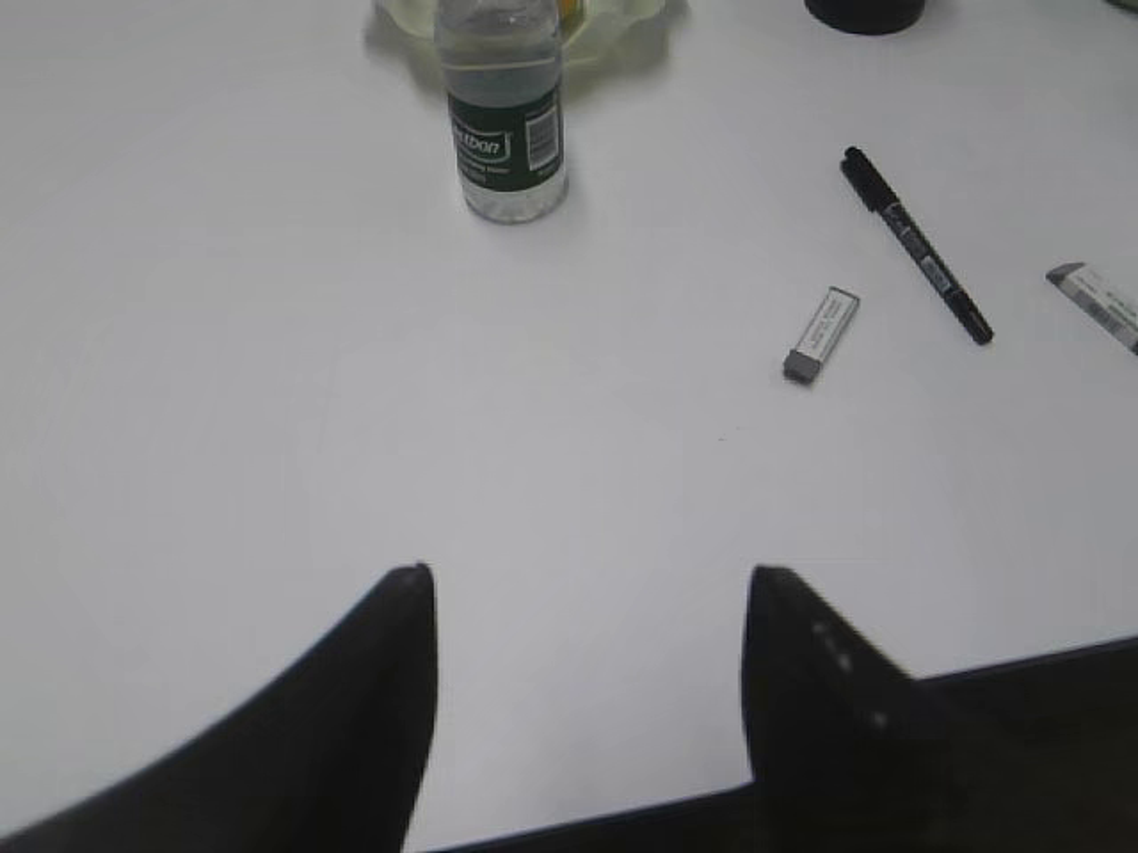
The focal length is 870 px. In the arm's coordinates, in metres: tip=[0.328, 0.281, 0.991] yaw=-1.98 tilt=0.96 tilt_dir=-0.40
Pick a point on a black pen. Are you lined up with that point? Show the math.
Black pen: pixel (879, 196)
Where the gripper would land, going straight down: (579, 847)
Error right in the picture ≈ 0.160 m
Error up in the picture ≈ 0.316 m
Picture right, in the arm's axes = (cos(yaw), sin(yaw)) = (cos(-1.98), sin(-1.98)) = (-0.398, -0.917)
Picture up, in the arm's axes = (-sin(yaw), cos(yaw)) = (0.917, -0.398)
Move = error right × picture right + error up × picture up = 0.160 × (-0.398, -0.917) + 0.316 × (0.917, -0.398) = (0.226, -0.272) m
Target = tip + move = (0.328, 0.281) + (0.226, -0.272) = (0.554, 0.009) m
Length of the move = √(0.226² + (-0.272)²) = 0.354 m
Lined up (within 0.02 m)? 0.354 ≥ 0.02, so no
